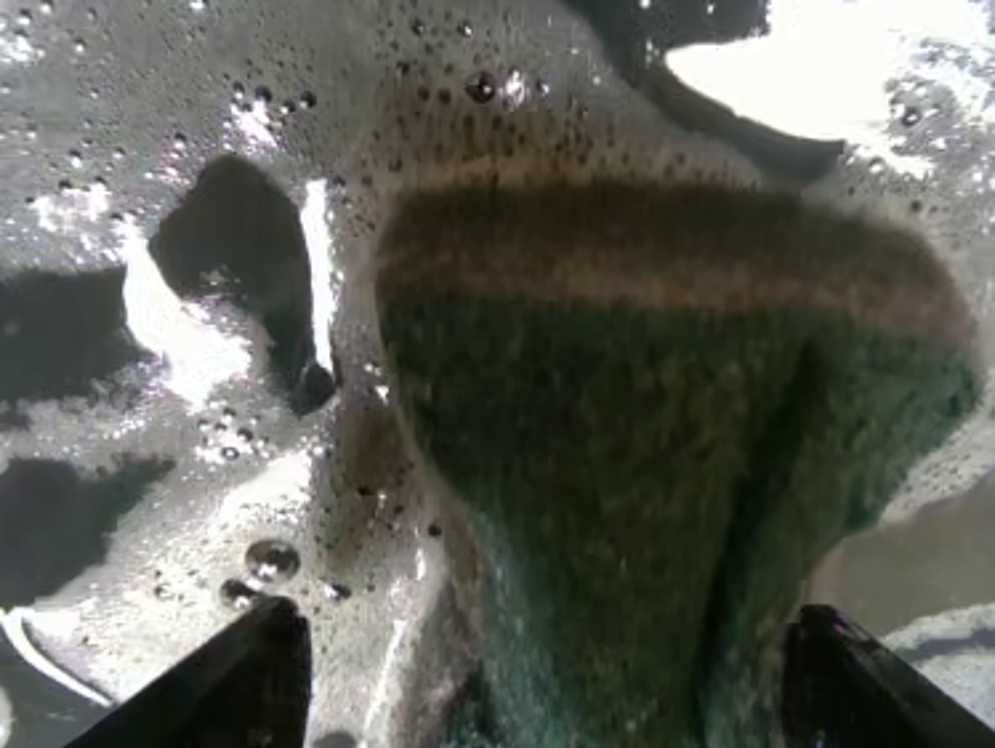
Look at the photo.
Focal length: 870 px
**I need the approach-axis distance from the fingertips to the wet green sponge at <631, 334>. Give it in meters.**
around 0.006 m

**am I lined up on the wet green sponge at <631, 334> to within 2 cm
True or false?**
false

